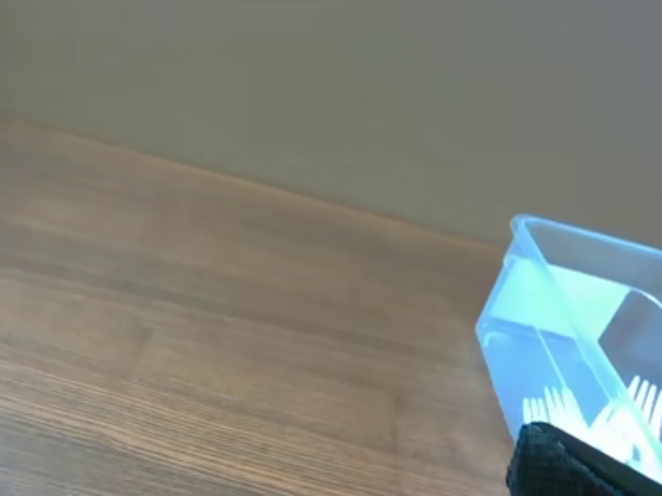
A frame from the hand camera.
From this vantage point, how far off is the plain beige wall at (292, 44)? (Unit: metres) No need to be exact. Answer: 0.56
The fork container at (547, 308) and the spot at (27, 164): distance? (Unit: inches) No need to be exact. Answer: 18
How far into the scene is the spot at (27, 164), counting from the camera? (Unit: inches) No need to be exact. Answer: 20
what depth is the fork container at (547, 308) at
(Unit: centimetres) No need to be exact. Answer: 37
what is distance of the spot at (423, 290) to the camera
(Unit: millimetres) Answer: 533
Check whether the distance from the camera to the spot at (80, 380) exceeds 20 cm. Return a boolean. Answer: True
